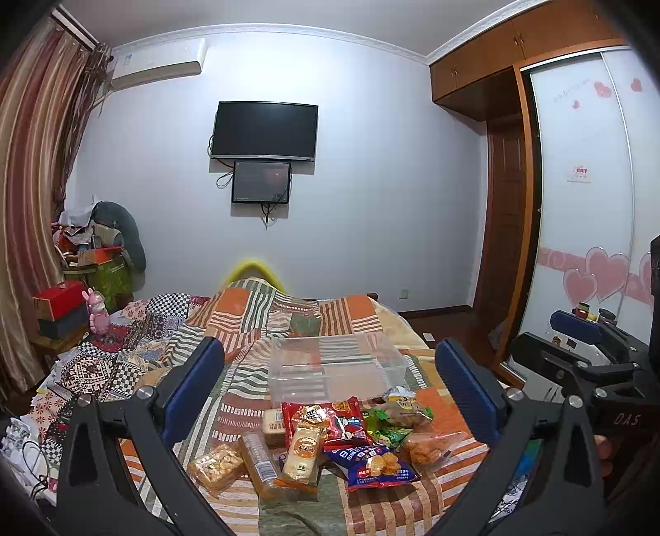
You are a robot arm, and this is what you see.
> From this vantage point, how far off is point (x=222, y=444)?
28.9 centimetres or so.
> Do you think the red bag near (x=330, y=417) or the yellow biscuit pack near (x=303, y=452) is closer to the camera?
That would be the yellow biscuit pack.
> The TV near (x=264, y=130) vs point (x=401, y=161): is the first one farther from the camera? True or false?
False
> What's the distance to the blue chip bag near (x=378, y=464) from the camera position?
22.0 centimetres or so.
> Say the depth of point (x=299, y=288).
That's 193.0 centimetres.
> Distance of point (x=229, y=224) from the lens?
168.7 centimetres, roughly.
